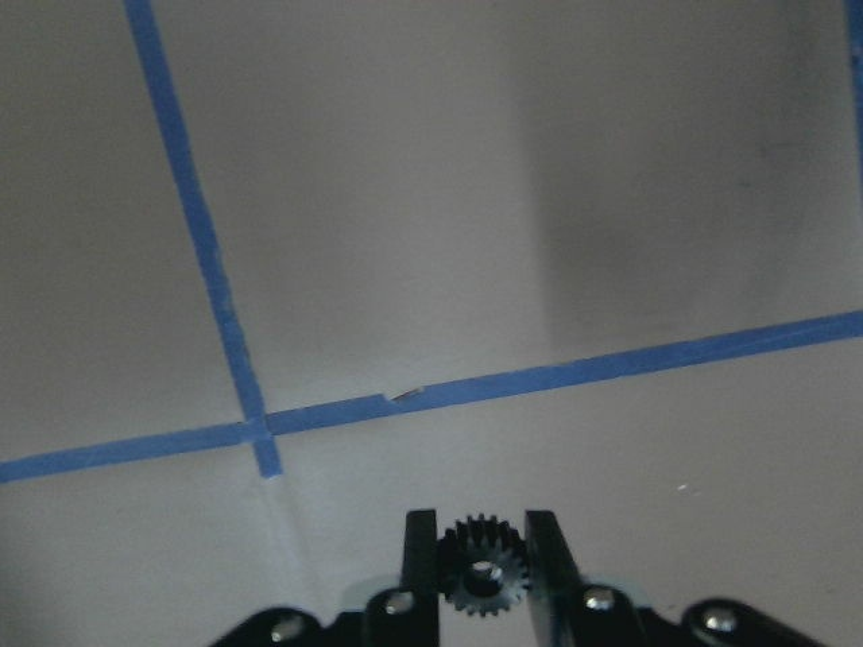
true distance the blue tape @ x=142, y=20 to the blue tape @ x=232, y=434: 160 millimeters
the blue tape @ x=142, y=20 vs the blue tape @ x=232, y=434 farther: the blue tape @ x=232, y=434
